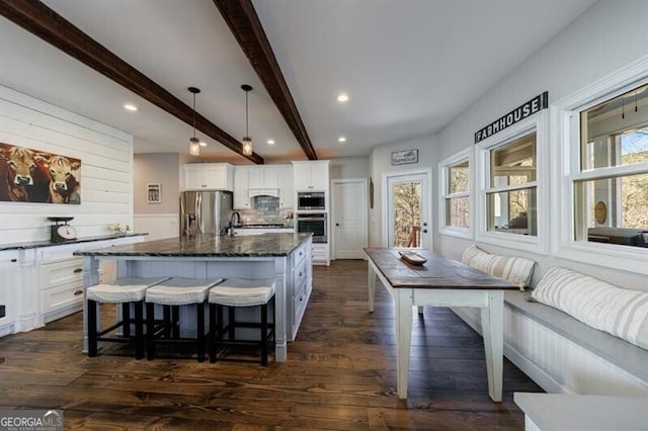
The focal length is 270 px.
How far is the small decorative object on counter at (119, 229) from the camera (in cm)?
419.9
